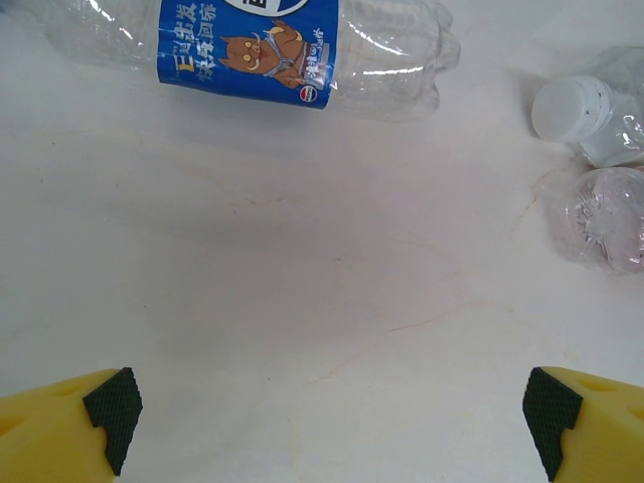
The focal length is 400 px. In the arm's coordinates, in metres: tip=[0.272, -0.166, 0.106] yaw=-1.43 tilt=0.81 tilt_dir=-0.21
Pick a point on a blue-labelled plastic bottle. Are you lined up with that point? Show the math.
Blue-labelled plastic bottle: at (252, 50)
Going straight down, the gripper lands at: (260, 376)
Gap right in the picture ≈ -0.016 m
Gap up in the picture ≈ 0.135 m
Picture right, in the arm's axes = (cos(yaw), sin(yaw)) = (cos(-1.43), sin(-1.43)) = (0.140, -0.990)
Picture up, in the arm's axes = (-sin(yaw), cos(yaw)) = (0.990, 0.140)
Move = gap right × picture right + gap up × picture up = -0.016 × (0.140, -0.990) + 0.135 × (0.990, 0.140) = (0.131, 0.035) m
New position = tip + move = (0.272, -0.166) + (0.131, 0.035) = (0.403, -0.131) m
Length of the move = √(0.131² + 0.035²) = 0.136 m
Lined up (within 0.02 m)? 0.136 ≥ 0.02, so no
